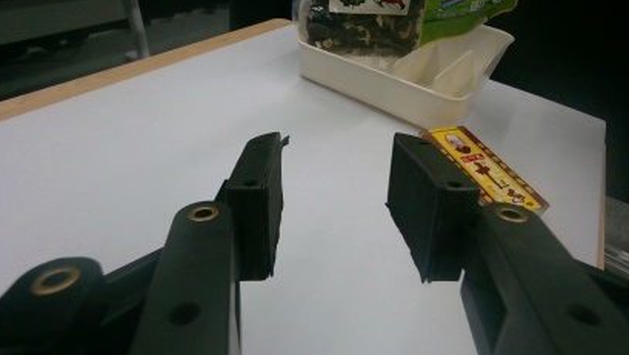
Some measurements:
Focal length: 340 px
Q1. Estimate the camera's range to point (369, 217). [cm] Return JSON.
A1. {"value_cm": 28.0}

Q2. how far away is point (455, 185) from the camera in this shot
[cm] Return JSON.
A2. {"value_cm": 8.1}

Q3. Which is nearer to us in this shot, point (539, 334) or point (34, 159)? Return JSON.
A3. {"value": "point (539, 334)"}

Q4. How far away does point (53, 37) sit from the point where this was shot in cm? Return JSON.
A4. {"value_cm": 176.0}

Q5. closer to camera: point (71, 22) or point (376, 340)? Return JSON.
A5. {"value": "point (376, 340)"}

